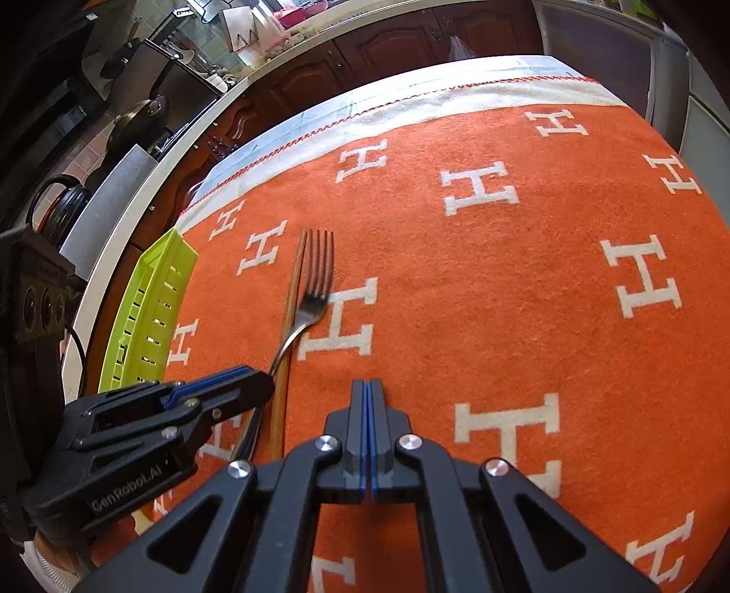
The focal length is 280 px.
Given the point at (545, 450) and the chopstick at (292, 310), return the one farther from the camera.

chopstick at (292, 310)

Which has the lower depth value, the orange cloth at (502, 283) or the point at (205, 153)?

orange cloth at (502, 283)

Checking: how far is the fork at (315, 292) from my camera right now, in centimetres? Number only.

16.9

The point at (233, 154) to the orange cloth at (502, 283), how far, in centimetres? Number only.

54.2

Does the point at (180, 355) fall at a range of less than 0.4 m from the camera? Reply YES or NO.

YES

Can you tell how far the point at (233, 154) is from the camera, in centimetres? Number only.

43.7

